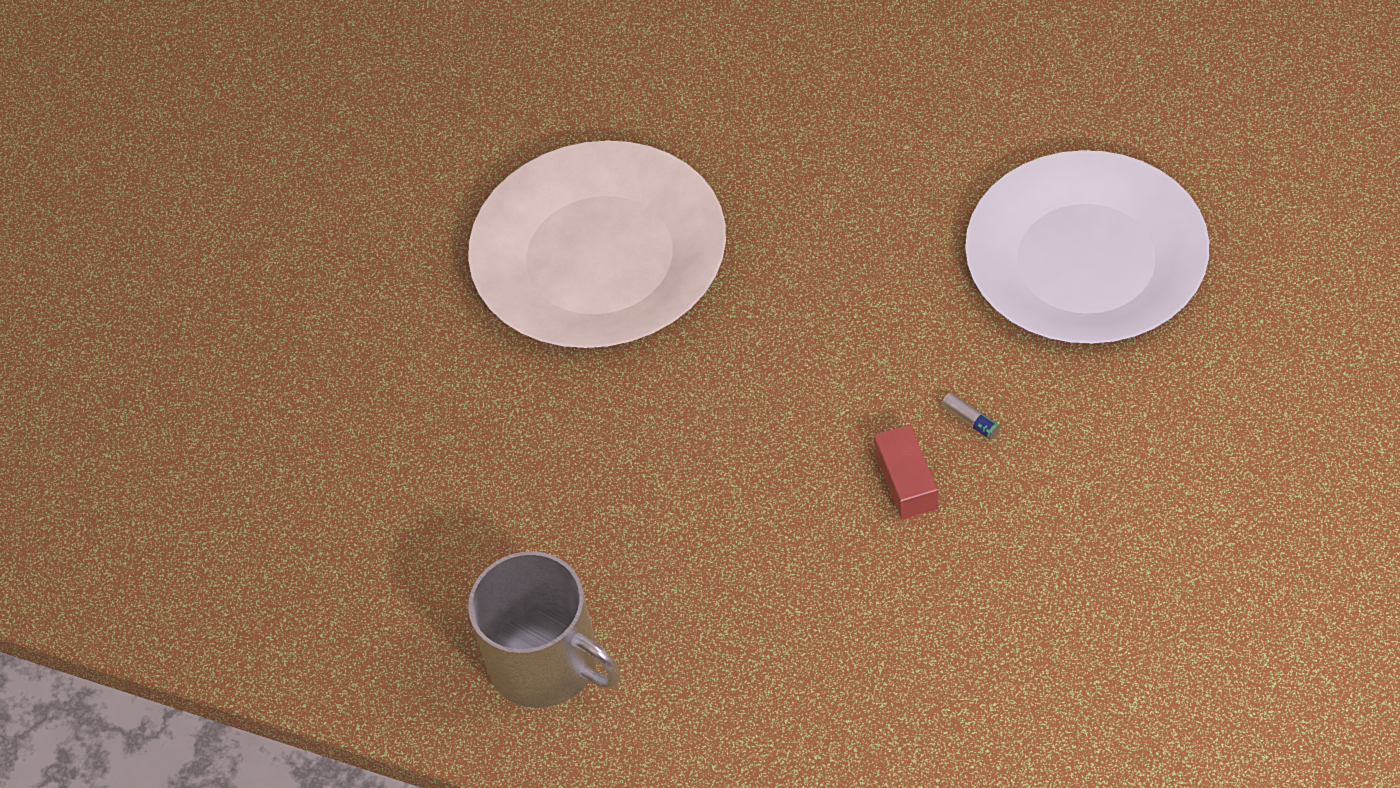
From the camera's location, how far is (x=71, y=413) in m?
2.234

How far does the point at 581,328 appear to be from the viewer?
2.221m

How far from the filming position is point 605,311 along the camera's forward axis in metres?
2.238

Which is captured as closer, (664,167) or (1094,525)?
(1094,525)

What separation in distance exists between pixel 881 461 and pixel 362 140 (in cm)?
58.3

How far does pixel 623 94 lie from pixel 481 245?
0.692 ft

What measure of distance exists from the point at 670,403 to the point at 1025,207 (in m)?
0.348

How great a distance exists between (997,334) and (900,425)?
119 millimetres

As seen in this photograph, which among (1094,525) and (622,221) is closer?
(1094,525)

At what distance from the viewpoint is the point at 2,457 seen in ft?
7.269

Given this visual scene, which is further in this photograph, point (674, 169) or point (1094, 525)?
point (674, 169)

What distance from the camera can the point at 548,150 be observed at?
7.701 ft

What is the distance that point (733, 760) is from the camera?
2.000 meters

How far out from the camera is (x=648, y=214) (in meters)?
2.292

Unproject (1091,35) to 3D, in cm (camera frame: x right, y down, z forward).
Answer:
(34.6, -31.7, 236.5)

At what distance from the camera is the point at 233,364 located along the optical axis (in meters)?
2.248

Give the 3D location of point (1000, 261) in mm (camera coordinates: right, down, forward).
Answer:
(250, -110, 2223)
